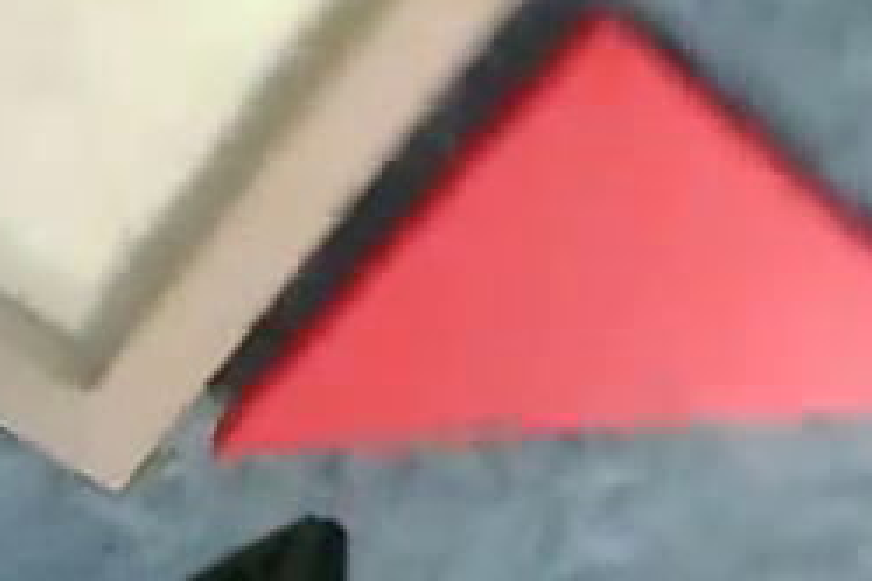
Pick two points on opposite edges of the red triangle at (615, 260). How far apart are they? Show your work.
True size ≈ 4.7 cm
Edges: (601, 18), (626, 427)
Apparent size = √((626 - 601)² + (427 - 18)²) = 410 px
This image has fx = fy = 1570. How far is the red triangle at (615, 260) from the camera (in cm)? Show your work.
Depth = focal length · true size / apparent size = 1570 · 4.7 / 410 = 18.0 cm
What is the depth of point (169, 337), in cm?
17.8
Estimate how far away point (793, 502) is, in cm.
19.5
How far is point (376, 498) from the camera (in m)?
0.196
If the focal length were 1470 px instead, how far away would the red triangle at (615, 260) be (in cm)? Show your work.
Depth = focal length · true size / apparent size = 1470 · 4.7 / 410 = 16.9 cm
